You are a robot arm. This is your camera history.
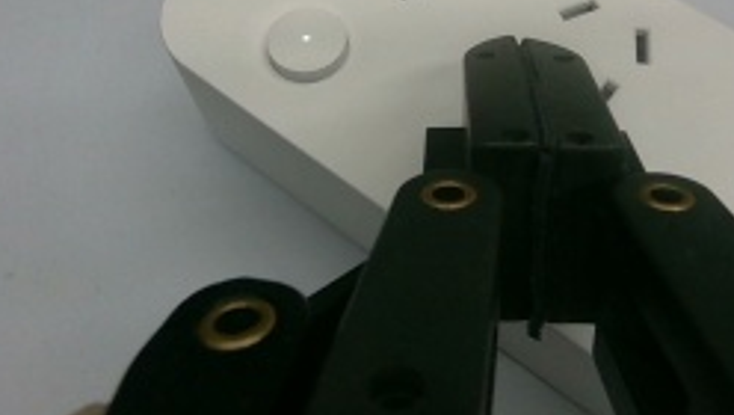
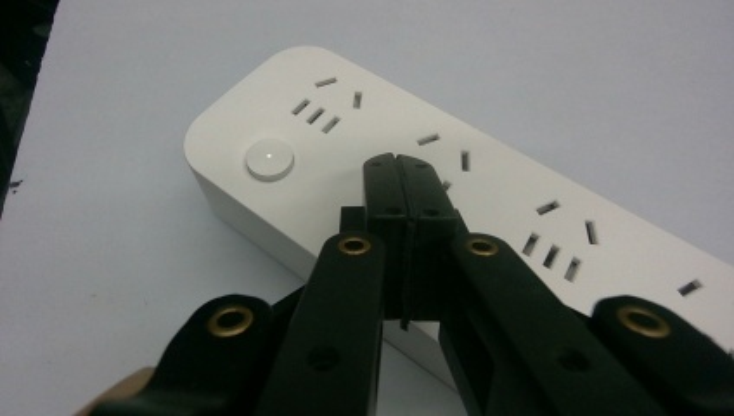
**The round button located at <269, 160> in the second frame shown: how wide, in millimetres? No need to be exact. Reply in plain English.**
The round button located at <269, 160> in the second frame shown measures 14 mm across.

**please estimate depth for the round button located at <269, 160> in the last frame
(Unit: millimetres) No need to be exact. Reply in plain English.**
Relative to the camera, the round button located at <269, 160> in the last frame sits at a depth of 112 mm.

